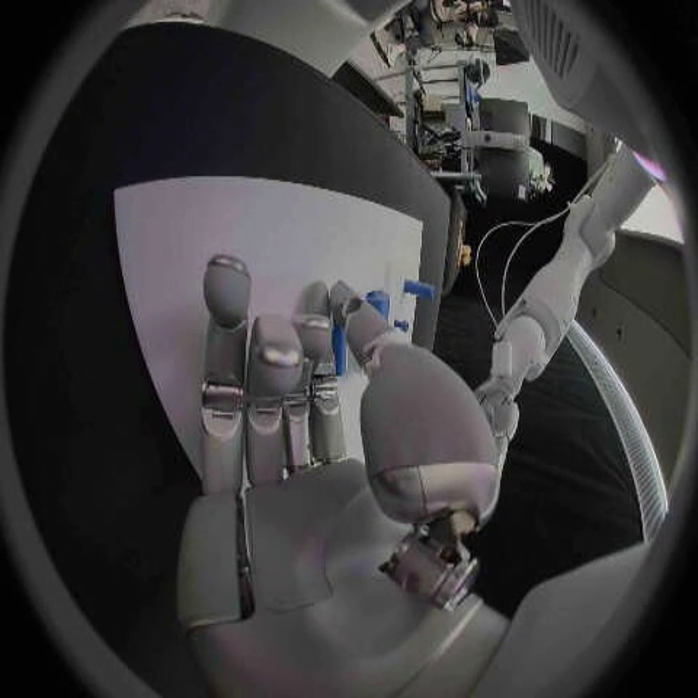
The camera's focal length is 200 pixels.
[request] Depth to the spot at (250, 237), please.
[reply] Roughly 9.4 cm
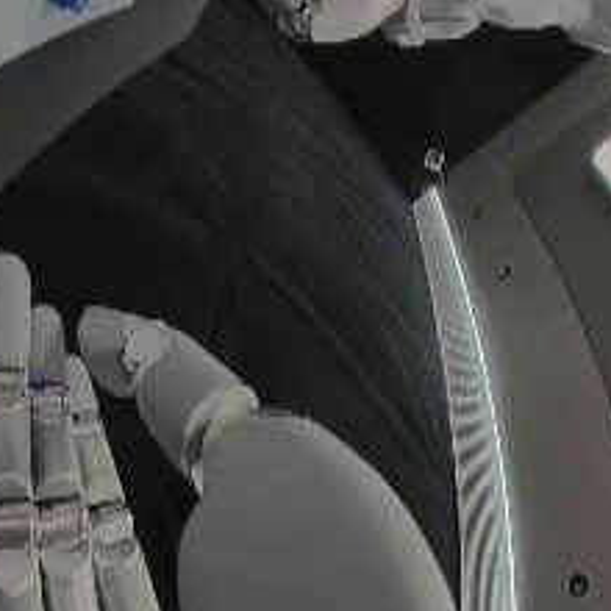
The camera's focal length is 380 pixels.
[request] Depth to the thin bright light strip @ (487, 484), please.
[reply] Roughly 186.4 cm
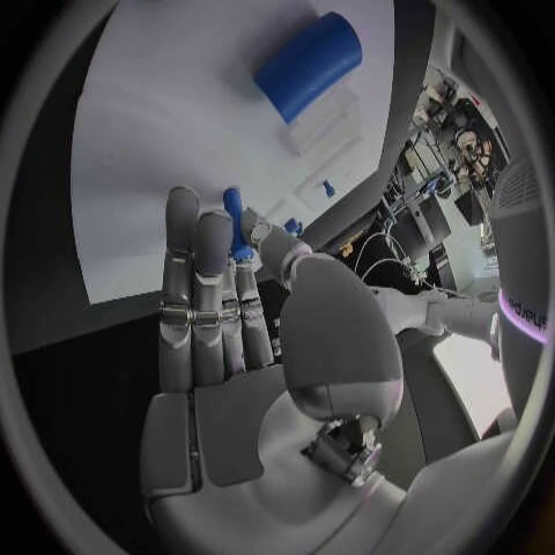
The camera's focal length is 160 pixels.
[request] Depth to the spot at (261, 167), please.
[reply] Roughly 14.0 cm
